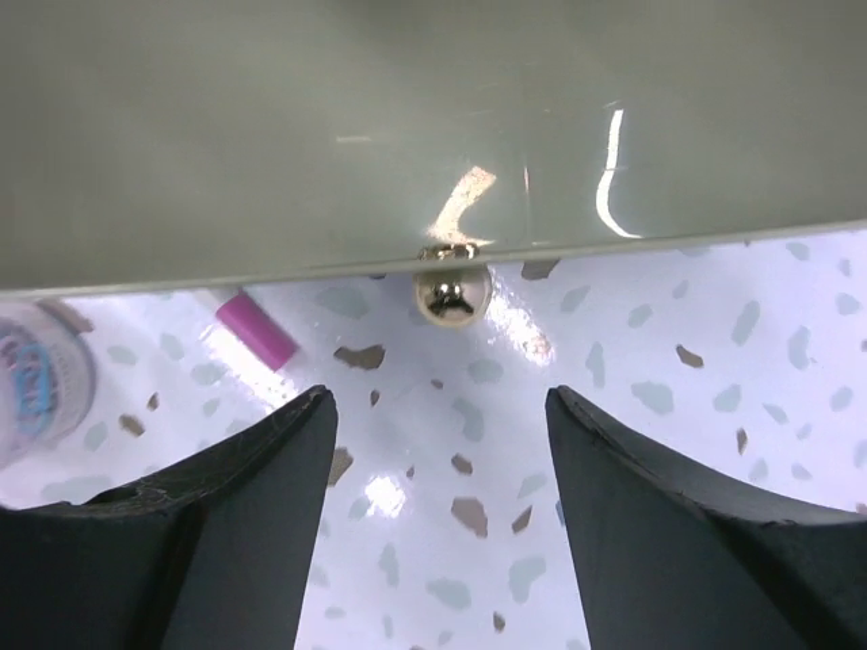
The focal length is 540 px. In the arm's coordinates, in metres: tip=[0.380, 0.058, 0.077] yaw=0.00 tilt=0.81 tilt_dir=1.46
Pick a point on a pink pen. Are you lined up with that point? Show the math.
Pink pen: at (239, 312)
Going straight down, the gripper lands at: (424, 366)
Error right in the picture ≈ -0.069 m
Error up in the picture ≈ 0.022 m
Picture right, in the arm's axes = (cos(yaw), sin(yaw)) = (cos(0.00), sin(0.00)) = (1.000, 0.000)
Picture up, in the arm's axes = (-sin(yaw), cos(yaw)) = (0.000, 1.000)
Move = error right × picture right + error up × picture up = -0.069 × (1.000, 0.000) + 0.022 × (0.000, 1.000) = (-0.069, 0.022) m
Goal = tip + move = (0.380, 0.058) + (-0.069, 0.022) = (0.311, 0.080) m
Length of the move = √((-0.069)² + 0.022²) = 0.072 m
Lined up (within 0.02 m)? 0.072 ≥ 0.02, so no
